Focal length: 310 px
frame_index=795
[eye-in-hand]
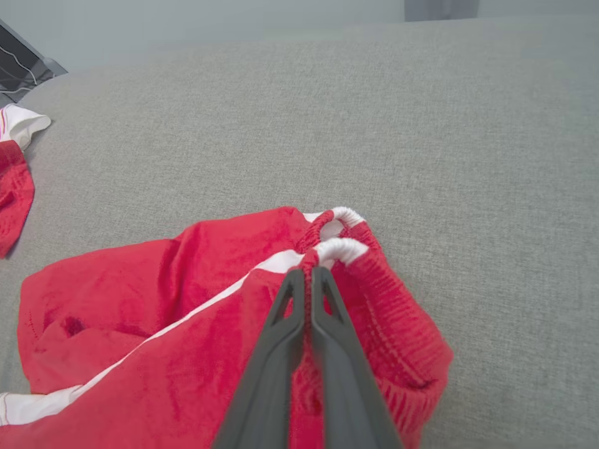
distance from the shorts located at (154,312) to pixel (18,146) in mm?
approx. 321 mm
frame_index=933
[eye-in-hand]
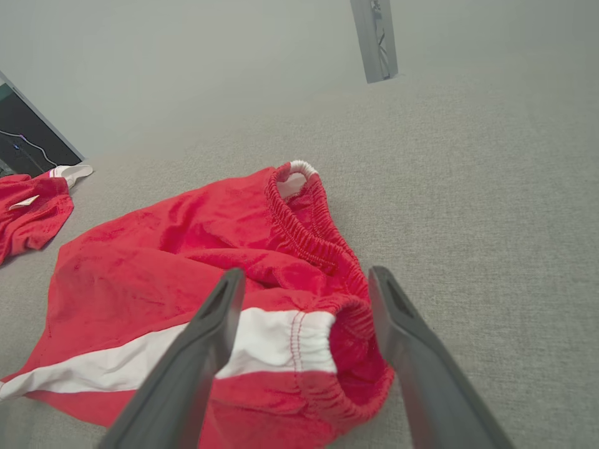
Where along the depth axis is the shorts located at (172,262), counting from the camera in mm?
approx. 206 mm
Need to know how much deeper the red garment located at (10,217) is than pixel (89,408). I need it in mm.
approx. 205 mm
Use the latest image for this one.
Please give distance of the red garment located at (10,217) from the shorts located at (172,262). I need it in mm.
approx. 357 mm
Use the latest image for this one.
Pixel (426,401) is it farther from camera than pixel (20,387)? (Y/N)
N
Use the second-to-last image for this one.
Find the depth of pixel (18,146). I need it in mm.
approx. 354 mm
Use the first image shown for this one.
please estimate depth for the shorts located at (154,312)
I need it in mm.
approx. 197 mm
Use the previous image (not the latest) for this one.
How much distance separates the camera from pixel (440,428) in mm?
approx. 146 mm
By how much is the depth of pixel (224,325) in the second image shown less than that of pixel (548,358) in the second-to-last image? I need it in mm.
64 mm
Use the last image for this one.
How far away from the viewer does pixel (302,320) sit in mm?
approx. 116 mm
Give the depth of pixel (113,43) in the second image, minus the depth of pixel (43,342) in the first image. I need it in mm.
506 mm
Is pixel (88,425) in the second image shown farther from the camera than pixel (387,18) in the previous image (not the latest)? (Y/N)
N
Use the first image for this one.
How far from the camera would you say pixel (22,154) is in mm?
approx. 358 mm
